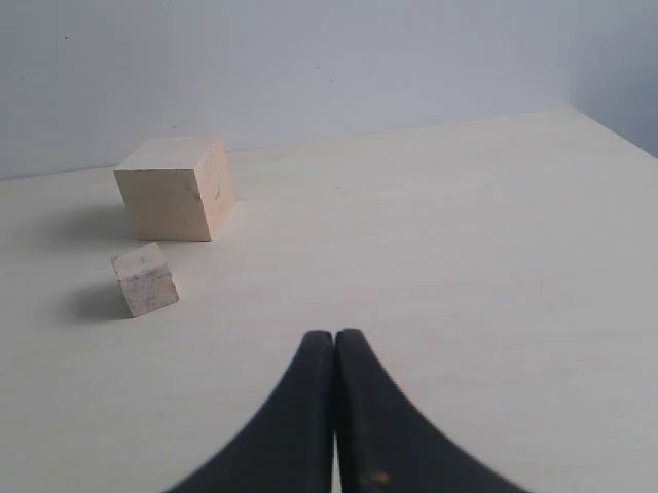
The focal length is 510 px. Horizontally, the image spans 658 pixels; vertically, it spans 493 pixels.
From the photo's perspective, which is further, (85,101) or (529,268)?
(85,101)

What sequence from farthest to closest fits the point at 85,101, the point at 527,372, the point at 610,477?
the point at 85,101
the point at 527,372
the point at 610,477

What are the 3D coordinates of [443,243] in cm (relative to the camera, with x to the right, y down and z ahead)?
(10.5, 1.6, 46.0)

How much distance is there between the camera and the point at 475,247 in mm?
452

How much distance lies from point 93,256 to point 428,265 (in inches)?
12.38

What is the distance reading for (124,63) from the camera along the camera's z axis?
0.60 meters

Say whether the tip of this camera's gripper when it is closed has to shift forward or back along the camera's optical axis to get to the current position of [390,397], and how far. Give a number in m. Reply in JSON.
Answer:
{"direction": "back", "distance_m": 0.035}

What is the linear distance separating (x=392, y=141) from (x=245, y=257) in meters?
0.29

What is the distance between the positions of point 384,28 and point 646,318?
1.388 feet

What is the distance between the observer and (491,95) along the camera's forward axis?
677 millimetres

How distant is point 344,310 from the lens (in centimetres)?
39.5

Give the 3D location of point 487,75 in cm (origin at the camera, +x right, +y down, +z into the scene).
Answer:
(20.8, -19.6, 66.2)

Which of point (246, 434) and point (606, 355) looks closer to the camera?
point (246, 434)

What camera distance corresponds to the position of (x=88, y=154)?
652mm

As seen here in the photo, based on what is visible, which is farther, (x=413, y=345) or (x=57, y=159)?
(x=57, y=159)

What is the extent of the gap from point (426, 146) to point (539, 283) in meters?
0.28

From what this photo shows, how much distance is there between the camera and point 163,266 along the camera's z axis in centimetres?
40.1

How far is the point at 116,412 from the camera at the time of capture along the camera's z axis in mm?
331

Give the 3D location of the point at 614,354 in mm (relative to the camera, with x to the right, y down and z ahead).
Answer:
(190, 85, 339)

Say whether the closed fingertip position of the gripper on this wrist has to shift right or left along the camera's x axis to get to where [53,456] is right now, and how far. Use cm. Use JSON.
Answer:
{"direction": "left", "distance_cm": 16.6}

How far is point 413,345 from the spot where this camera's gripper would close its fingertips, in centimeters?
25.1

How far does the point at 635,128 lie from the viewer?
0.73 meters

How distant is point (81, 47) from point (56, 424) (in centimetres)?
43.0

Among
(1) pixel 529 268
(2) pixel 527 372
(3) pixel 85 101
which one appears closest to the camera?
(2) pixel 527 372

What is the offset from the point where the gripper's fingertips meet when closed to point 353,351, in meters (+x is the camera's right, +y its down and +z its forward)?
(0.004, -0.008, -0.017)

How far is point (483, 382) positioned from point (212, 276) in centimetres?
24.0

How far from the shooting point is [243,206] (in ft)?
1.79
